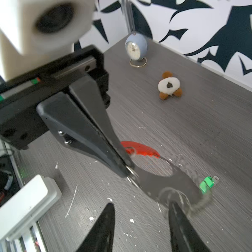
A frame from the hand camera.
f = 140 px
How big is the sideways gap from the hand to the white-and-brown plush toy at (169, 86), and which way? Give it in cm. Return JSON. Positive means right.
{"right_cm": 9.7}
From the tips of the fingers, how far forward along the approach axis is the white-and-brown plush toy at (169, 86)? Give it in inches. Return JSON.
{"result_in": 17.1}
